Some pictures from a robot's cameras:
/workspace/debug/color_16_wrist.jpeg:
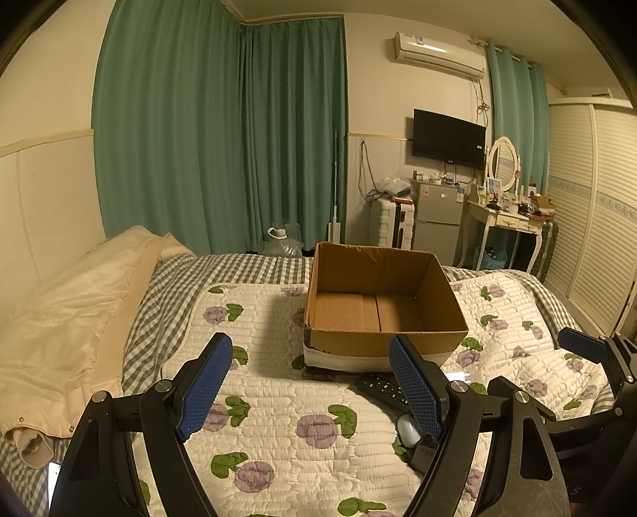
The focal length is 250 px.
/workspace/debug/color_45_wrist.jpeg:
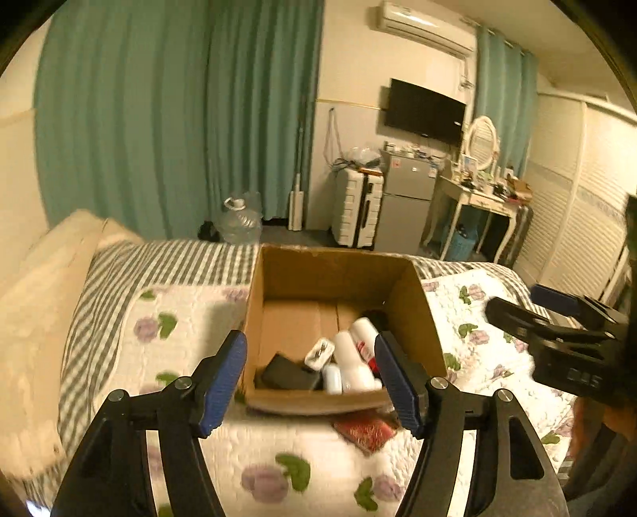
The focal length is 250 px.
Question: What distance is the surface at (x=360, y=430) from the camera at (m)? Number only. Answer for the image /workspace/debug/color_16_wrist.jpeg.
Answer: 0.236

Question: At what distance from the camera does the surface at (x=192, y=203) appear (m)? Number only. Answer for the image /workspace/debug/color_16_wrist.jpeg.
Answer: 1.310

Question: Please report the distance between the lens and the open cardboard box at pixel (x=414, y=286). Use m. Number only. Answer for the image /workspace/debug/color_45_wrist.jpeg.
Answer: 0.321

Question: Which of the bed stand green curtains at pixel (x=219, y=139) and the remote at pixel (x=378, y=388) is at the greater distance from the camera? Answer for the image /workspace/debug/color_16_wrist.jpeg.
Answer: bed stand green curtains

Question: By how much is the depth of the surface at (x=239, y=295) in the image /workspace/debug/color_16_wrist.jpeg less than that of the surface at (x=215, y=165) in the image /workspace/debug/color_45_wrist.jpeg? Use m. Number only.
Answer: 1.413

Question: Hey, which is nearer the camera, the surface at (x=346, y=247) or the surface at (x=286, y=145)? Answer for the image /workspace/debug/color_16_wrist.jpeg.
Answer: surface at (x=346, y=247)

